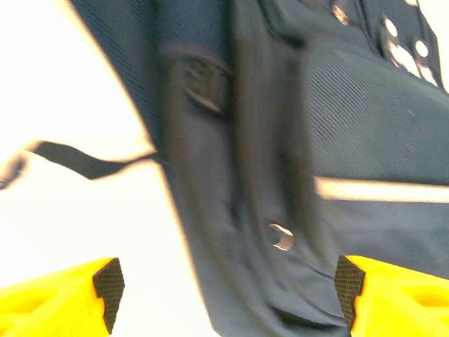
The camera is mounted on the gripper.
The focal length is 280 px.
### The student bag near x=365, y=126: still ahead of the fingertips after they advance 10 in in the direction they face?
No.

### How far must the arm move sideways so the gripper is aligned with the student bag near x=365, y=126?
Right 4.4 in.

